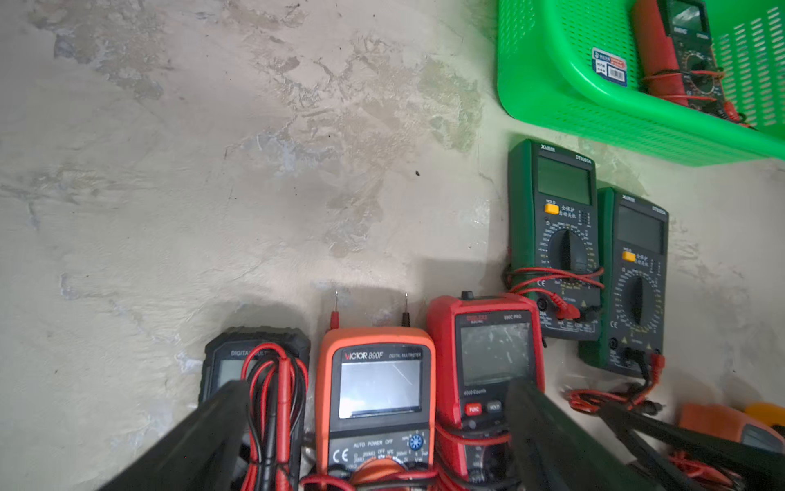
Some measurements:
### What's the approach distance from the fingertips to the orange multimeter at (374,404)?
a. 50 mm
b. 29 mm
a

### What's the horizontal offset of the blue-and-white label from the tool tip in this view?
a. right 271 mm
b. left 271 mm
a

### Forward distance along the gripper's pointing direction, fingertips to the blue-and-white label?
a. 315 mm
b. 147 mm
a

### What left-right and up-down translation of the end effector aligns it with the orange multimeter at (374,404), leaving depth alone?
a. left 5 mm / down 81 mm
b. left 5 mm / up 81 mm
a

